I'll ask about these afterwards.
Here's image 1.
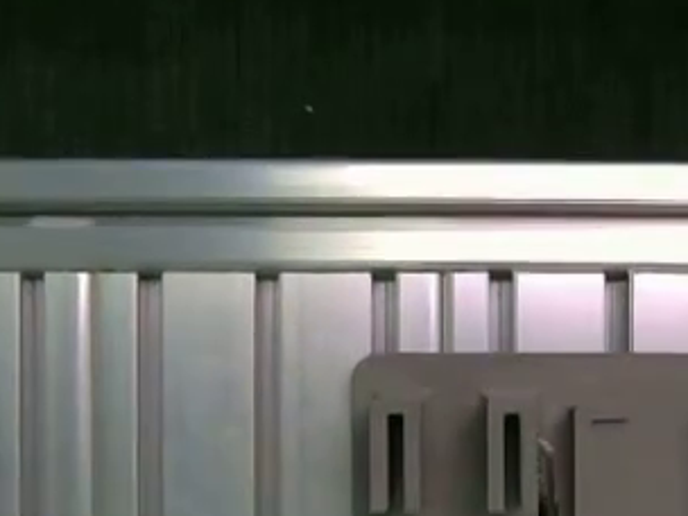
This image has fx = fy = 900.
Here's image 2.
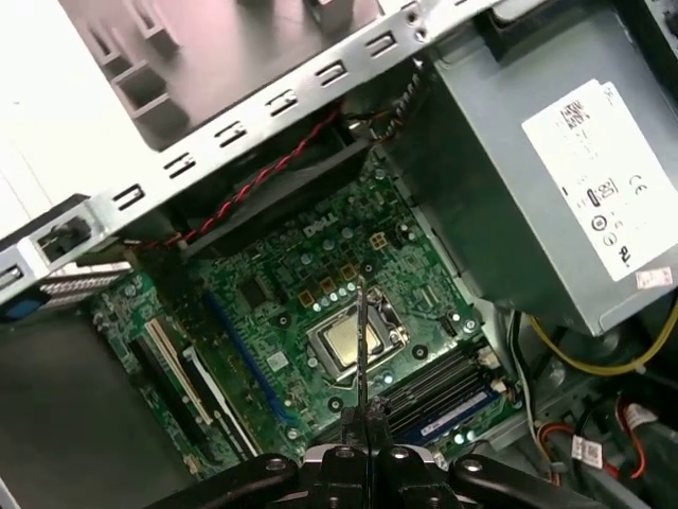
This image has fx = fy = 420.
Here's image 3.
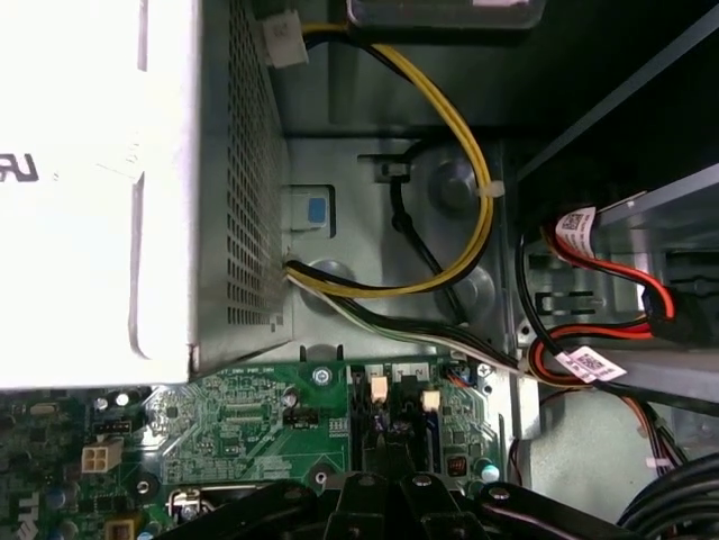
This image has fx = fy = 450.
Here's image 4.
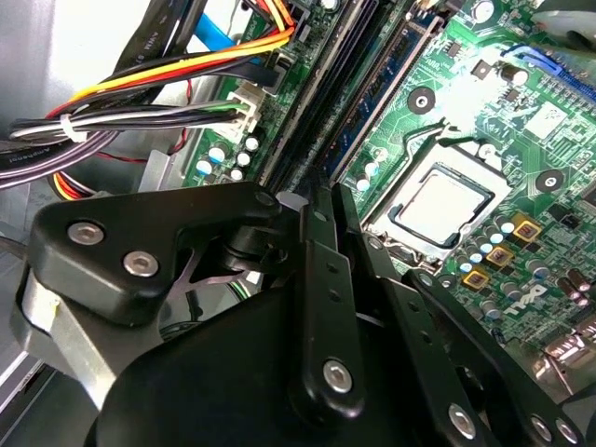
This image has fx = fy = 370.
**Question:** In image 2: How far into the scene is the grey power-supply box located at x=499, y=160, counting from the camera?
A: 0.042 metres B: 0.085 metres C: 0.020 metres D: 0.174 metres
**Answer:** D

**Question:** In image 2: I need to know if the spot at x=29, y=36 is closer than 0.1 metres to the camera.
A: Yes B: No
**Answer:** B

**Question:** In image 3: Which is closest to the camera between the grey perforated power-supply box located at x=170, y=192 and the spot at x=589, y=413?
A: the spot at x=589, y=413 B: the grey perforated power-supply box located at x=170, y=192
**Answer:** B

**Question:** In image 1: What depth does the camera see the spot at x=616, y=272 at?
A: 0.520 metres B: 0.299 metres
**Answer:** B

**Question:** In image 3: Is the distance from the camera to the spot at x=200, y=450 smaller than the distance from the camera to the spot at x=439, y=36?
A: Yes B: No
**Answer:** B

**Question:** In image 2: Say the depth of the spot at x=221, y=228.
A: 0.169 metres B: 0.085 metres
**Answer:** A

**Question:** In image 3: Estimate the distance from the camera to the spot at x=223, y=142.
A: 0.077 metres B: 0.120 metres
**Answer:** A

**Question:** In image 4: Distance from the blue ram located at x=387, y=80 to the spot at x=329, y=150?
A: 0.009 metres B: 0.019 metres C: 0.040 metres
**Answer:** C

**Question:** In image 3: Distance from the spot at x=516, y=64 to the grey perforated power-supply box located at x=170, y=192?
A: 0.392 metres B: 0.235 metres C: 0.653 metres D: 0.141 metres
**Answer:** D

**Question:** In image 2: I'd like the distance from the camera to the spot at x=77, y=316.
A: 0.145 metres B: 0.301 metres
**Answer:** B

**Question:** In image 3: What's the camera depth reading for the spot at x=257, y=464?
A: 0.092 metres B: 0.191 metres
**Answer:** B

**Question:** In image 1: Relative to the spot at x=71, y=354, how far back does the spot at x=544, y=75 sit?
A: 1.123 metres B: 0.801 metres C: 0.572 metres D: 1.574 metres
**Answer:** B

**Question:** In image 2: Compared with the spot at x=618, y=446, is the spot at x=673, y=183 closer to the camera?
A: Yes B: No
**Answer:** A

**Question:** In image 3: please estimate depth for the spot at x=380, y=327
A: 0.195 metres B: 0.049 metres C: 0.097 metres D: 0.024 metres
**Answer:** A

